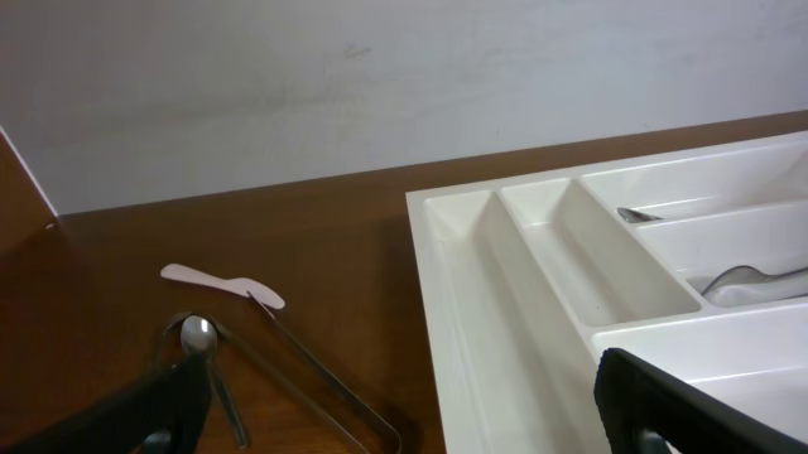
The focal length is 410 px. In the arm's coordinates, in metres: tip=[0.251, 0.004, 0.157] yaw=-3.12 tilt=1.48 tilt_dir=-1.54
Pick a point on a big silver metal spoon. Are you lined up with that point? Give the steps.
Big silver metal spoon: at (197, 333)
Going straight down, the gripper lands: below the picture
Offset right in the picture ≈ -0.195 m
Offset up in the picture ≈ 0.183 m
Picture right, in the arm's axes = (cos(yaw), sin(yaw)) = (cos(-3.12), sin(-3.12)) = (-1.000, -0.022)
Picture up, in the arm's axes = (-sin(yaw), cos(yaw)) = (0.022, -1.000)
Move = offset right × picture right + offset up × picture up = -0.195 × (-1.000, -0.022) + 0.183 × (0.022, -1.000) = (0.199, -0.179) m
Target = tip + move = (0.251, 0.004) + (0.199, -0.179) = (0.450, -0.175) m
Length of the move = √(0.199² + (-0.179)²) = 0.268 m
Lined up (within 0.02 m)? 0.268 ≥ 0.02, so no
